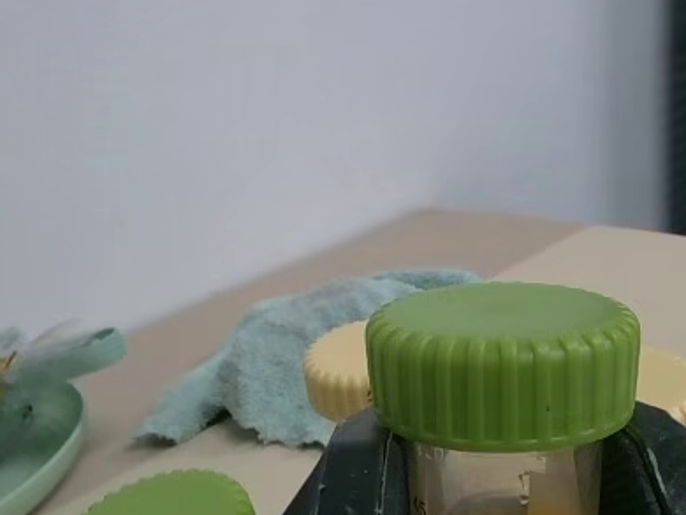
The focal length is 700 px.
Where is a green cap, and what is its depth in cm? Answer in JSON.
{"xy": [486, 364], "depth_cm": 7.0}
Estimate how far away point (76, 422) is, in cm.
37.1
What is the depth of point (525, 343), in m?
0.071
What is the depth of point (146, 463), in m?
0.361
